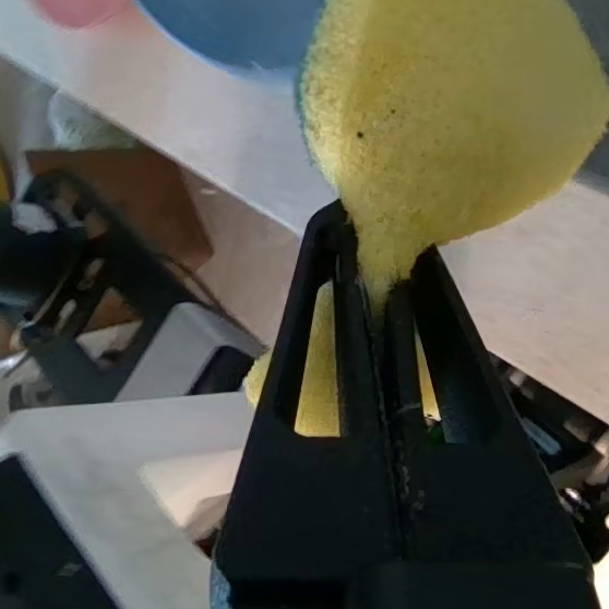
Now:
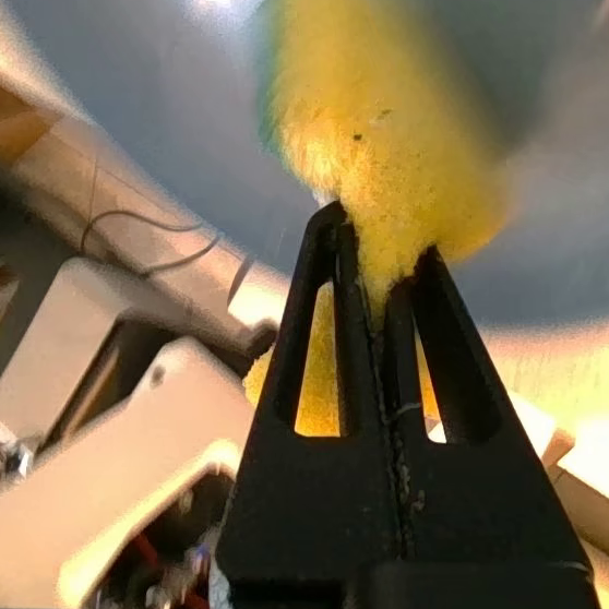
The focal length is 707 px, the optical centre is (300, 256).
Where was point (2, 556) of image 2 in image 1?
[102, 436]
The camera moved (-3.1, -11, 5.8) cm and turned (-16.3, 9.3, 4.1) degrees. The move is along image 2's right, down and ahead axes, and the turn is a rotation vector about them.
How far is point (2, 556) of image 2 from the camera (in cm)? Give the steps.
Same point in image 1: (102, 436)
Lens distortion: small
Corrected for the turn = (102, 436) rotated by (16.3, -9.3, -4.1) degrees = (-13, 253)
Parallax in y = 253 - 556 = -303 px
Pixels from centre = 253 - 256 = -3 px
Depth = (focal length * move down - pixels from centre * move ahead) / parallax = (707 * (-11) - (-3) * 5.8) / (-303) = (-7777 - (-17.4)) / (-303) = -7759.6 / (-303) = 25.6 cm
